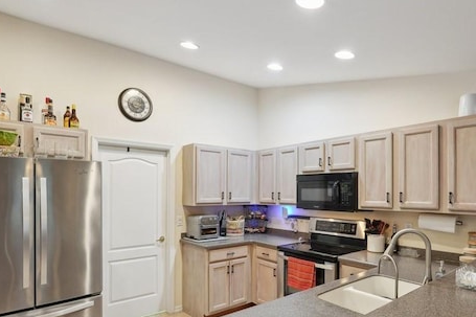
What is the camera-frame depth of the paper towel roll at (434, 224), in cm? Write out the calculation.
Edges: (417, 220), (456, 225)
Actual size across the line of sight ≈ 36.1 cm
Size in pixels = √((456 - 417)² + (225 - 220)²) = 39 px
Focal length ≈ 300 px
Distance from the camera = focal length · actual size / size in pixels = 300 · 36.1 / 39 = 277.7 cm
